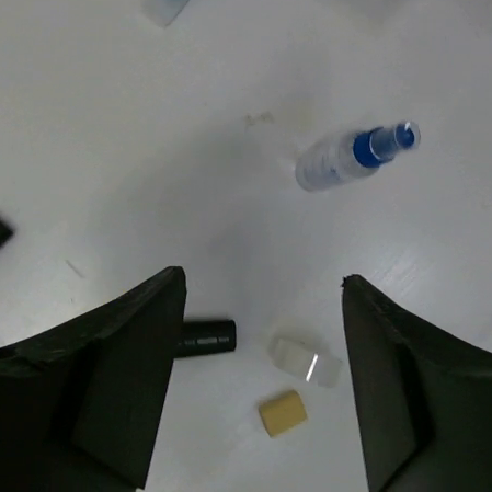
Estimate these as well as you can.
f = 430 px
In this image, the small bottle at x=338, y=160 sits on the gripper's right.
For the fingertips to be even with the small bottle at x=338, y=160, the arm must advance 131 mm.
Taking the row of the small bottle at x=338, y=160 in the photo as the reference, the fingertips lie below it.
